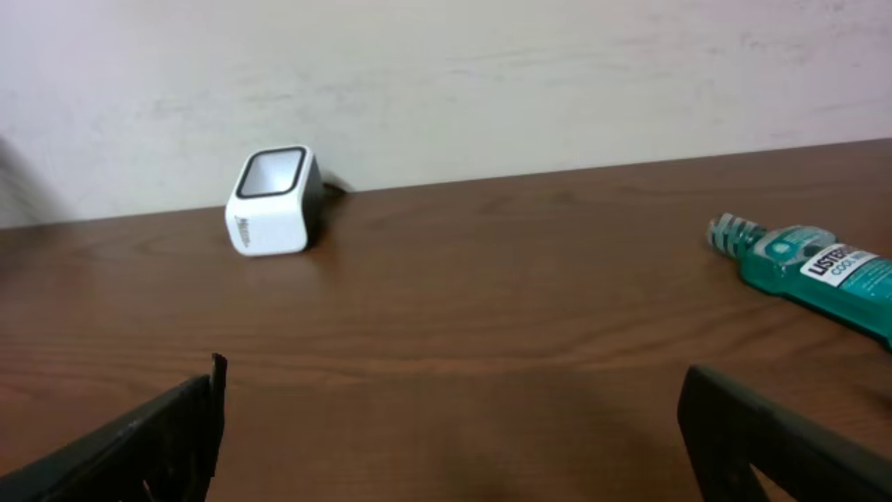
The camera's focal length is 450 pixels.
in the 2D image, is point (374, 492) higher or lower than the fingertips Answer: Lower.
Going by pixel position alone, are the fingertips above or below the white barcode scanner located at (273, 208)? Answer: Below.
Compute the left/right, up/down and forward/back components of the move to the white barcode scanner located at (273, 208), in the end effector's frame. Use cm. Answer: Left: 17.9cm / down: 8.7cm / forward: 37.5cm.
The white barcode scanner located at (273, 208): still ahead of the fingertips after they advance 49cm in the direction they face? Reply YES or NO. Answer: NO.
